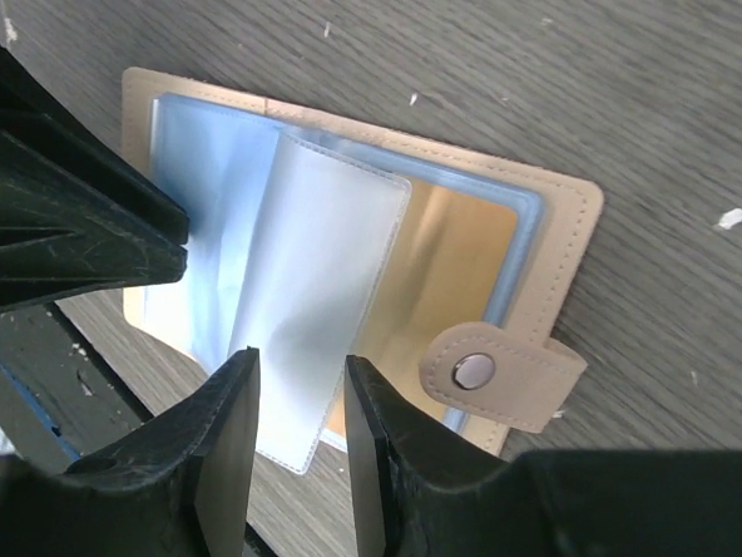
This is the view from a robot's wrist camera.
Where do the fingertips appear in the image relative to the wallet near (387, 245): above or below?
below
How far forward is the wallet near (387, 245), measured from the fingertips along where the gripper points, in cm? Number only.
2.8
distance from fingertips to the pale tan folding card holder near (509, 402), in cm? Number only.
5.6
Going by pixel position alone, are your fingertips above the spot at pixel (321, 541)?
yes
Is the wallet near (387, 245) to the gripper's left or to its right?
right
